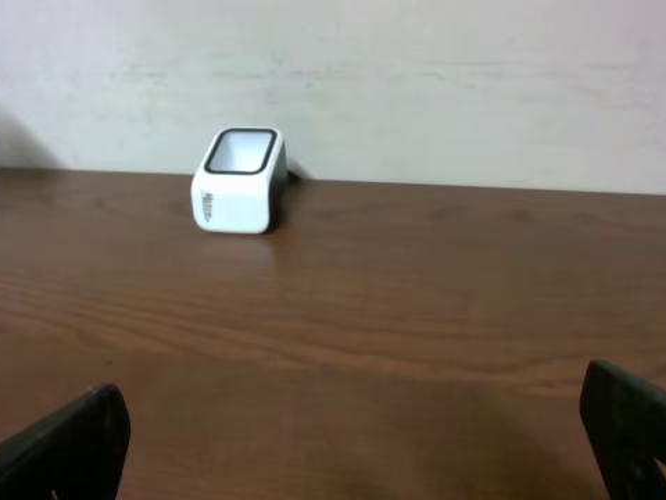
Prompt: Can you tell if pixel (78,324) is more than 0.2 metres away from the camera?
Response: Yes

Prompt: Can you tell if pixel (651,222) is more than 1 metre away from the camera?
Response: No

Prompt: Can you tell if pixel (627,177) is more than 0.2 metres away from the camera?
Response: Yes

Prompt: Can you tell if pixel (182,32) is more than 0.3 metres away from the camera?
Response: Yes

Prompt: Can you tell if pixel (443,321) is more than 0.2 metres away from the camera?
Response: Yes

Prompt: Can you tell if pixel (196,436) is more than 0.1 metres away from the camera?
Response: Yes

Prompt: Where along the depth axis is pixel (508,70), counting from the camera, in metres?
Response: About 0.501 metres from the camera.

